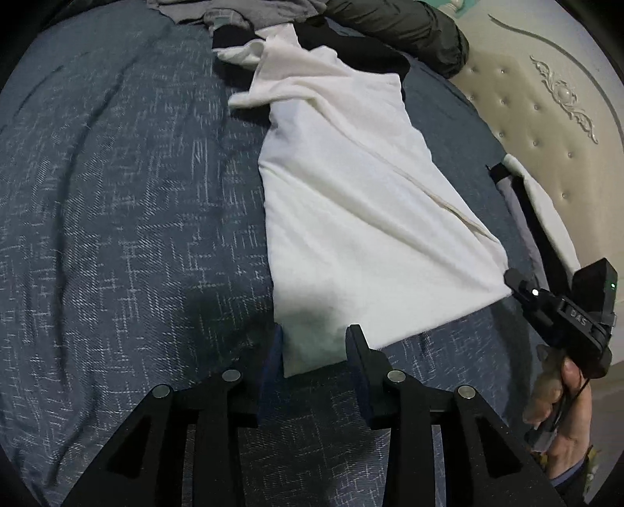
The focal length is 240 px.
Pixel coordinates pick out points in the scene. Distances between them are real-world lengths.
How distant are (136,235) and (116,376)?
73 mm

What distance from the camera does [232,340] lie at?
0.11m

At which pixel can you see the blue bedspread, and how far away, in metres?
(116, 233), 0.097 metres

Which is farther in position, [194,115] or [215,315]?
[194,115]

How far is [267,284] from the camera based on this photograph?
0.13 m

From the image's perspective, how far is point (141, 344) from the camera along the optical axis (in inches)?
3.58

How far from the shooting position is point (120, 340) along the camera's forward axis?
86 millimetres

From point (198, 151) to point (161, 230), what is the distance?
0.06 metres

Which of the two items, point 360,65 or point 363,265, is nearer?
point 363,265

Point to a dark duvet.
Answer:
(410,27)

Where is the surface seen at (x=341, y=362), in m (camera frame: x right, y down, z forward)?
(0.017, 0.053, 0.129)

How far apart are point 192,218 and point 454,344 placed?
0.23m

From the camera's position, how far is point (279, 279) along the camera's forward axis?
126mm

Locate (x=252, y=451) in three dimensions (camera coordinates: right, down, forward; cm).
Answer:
(-3.0, 9.4, 9.5)

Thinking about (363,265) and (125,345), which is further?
(363,265)

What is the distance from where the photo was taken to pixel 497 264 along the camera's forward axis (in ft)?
0.63

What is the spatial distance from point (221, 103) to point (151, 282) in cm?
14.8

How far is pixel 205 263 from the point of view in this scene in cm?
11.8

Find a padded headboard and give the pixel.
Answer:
[546,97]

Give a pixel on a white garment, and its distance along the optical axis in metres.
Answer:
[351,203], 0.169 metres

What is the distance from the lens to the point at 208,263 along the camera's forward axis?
0.12 m
